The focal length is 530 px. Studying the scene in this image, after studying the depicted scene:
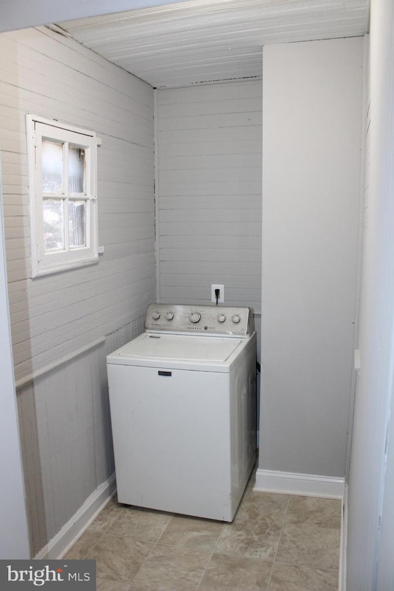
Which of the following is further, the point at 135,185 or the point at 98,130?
the point at 135,185

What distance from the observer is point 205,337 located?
3150 millimetres

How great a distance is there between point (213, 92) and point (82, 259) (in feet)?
4.96

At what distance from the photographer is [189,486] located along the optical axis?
2.80m

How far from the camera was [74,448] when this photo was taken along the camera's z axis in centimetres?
270

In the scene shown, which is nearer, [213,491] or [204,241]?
[213,491]

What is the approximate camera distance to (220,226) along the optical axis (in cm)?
352

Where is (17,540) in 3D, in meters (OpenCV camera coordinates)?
(-0.63, 0.85, 1.84)

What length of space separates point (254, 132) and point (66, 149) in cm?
137

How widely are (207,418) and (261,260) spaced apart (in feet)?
3.16

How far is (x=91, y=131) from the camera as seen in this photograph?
8.96ft

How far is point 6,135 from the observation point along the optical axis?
2.10 meters

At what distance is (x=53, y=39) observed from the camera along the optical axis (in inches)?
94.0

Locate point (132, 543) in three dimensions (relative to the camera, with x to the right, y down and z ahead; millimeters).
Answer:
(-328, 1251, 2662)

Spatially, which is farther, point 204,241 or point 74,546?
point 204,241

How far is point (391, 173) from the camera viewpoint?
1.12 metres

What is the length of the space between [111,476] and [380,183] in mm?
2427

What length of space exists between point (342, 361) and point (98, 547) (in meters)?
1.60

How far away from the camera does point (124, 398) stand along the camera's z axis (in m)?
2.81

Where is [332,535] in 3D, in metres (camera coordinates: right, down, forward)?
(0.69, 1.23, 2.69)

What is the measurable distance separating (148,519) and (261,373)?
1014 mm
